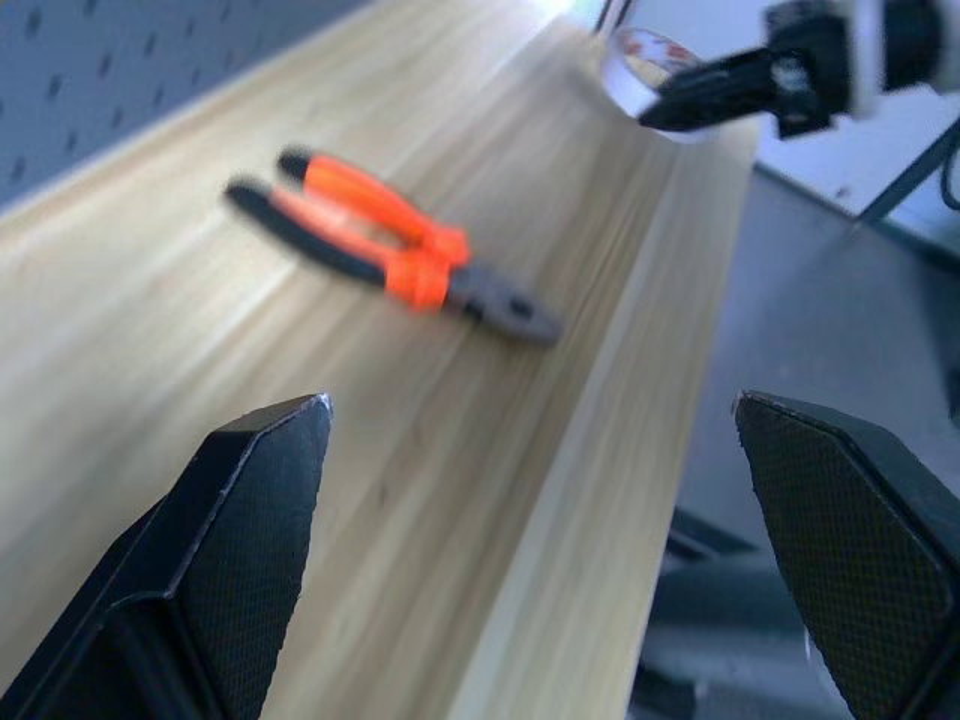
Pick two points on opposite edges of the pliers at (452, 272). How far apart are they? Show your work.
Real span ~ 15.1 cm
Edges: (280, 186), (561, 327)
Apparent span = sqrt((561 - 280)**2 + (327 - 186)**2) = 314 px
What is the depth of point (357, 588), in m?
0.195
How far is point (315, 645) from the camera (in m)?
0.182
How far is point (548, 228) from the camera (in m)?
0.323
